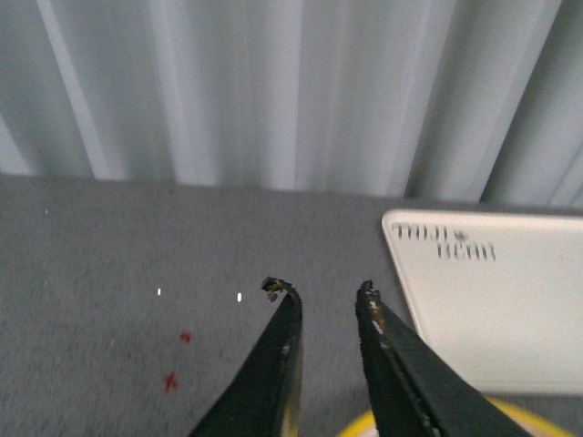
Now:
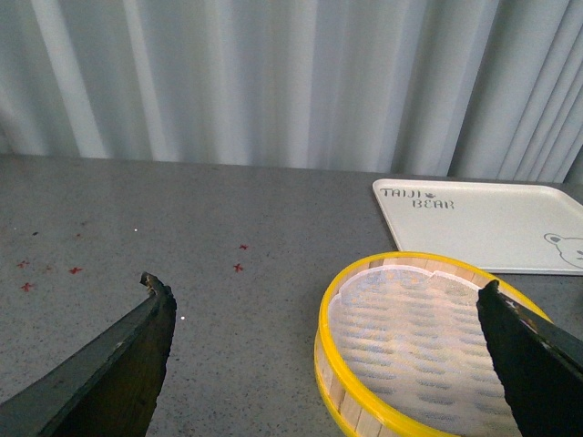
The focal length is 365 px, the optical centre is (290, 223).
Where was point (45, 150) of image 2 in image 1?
out of view
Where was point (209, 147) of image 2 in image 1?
[166, 162]
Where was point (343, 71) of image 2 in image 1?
[344, 61]
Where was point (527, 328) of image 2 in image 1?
on the gripper
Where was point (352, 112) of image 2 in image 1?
[355, 117]
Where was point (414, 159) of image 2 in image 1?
[437, 178]
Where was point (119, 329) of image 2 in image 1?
on the gripper
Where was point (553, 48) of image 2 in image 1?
out of view
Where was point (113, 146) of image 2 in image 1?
[40, 158]
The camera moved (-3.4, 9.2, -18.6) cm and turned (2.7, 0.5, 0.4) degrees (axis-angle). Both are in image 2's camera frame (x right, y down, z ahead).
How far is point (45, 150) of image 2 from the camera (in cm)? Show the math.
In image 1: out of view, so can't triangulate
Estimated depth ≈ 78.7 cm
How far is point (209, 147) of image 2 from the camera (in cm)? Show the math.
In image 1: (166, 162)
Lens distortion: small
Without the rotation = (166, 162) rotated by (-2.7, -0.5, -0.4) degrees = (163, 180)
Parallax in x = 163 - 209 = -46 px
Pixels from centre = 163 - 290 = -127 px
Depth = (focal length * move right - pixels from centre * move ahead) / parallax = (365 * (-3.4) - (-127) * (-18.6)) / (-46) = (-1241 - 2362.2) / (-46) = -3603.2 / (-46) = 78.3 cm
